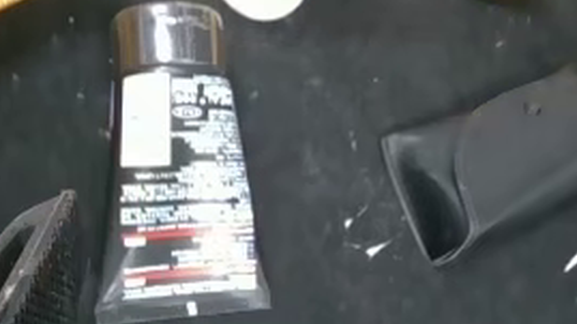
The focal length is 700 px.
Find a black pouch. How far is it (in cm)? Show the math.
Location: (496, 164)
Opposite edges: (498, 97), (553, 206)
Size in pixels = √((553 − 498)² + (206 − 97)²) = 122 px
Actual size ≈ 6.4 cm
Depth = focal length × actual size ÷ size in pixels = 700 × 6.4 ÷ 122 = 36.7 cm
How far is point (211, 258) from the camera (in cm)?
29.3
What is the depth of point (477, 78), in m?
0.403
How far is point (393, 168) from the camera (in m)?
0.360
